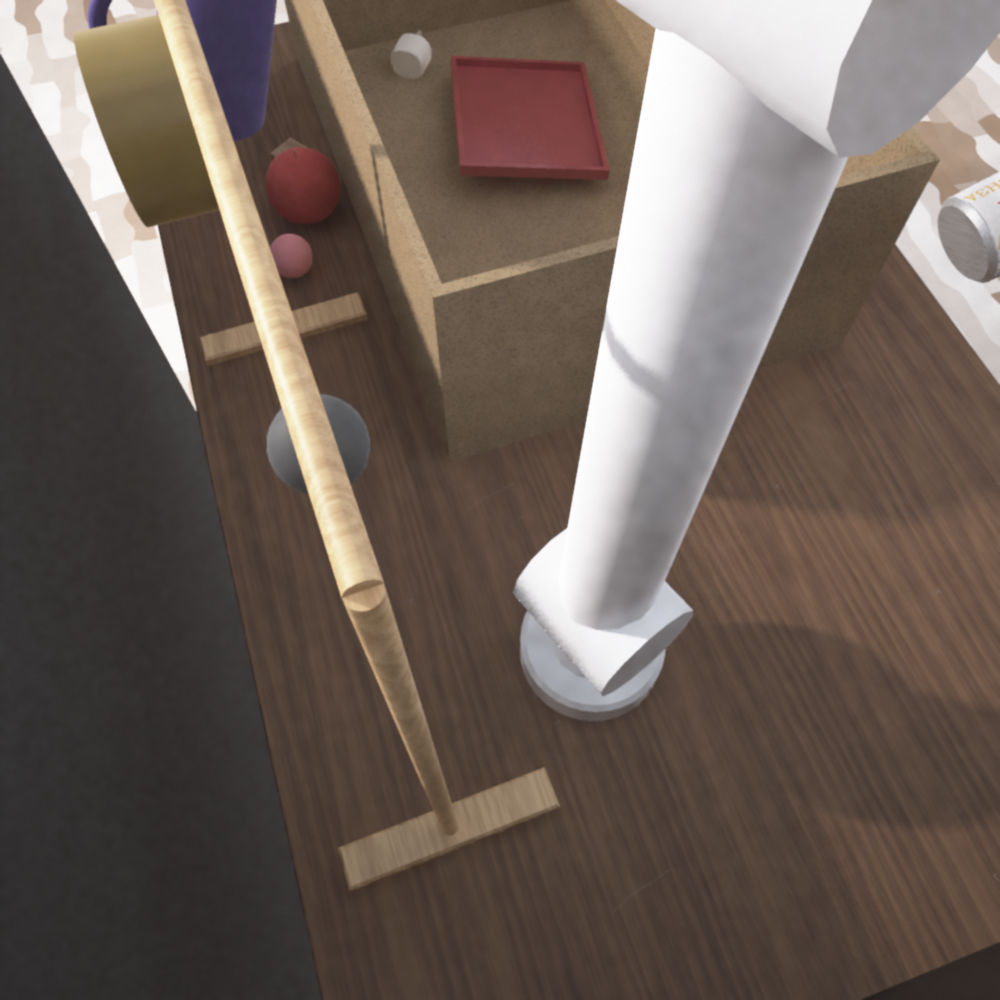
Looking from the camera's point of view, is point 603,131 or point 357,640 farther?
point 603,131

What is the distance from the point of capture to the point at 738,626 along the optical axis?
724 millimetres

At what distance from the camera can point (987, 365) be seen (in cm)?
176.0

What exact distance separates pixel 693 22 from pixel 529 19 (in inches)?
39.20

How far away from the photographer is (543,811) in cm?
64.6

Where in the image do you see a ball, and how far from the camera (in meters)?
(291,255), 0.869 meters

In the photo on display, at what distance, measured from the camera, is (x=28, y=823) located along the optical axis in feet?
1.788

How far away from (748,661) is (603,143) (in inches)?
22.60

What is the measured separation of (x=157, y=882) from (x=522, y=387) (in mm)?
510

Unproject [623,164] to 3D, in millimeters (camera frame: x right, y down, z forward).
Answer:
(136, -369, 975)

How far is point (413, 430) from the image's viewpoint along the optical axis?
2.676 feet

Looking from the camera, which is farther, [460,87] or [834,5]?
[460,87]

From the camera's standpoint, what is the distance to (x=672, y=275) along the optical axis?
0.299m

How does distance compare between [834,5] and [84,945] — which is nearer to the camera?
[834,5]

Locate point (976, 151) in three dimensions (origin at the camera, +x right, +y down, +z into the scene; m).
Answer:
(1.101, -0.805, 2.048)

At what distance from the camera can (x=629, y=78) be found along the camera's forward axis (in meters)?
1.043

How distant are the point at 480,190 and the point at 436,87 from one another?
177 mm

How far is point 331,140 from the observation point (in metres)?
0.964
